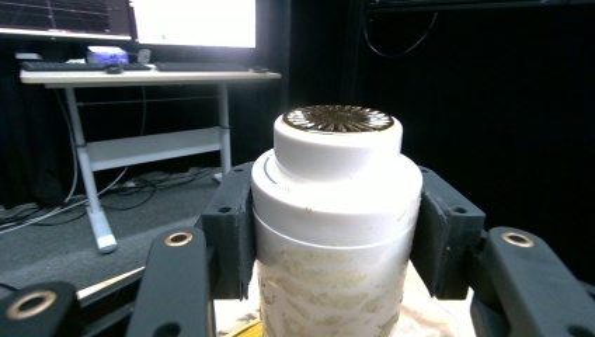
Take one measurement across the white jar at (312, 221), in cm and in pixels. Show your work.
Physical size ≈ 4.1 cm
Endpoints: (256, 221), (414, 221)
Size in the image = 414 - 256 = 158 px
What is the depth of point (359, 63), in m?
1.375
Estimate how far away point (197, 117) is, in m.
1.877
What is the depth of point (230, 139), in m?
2.099
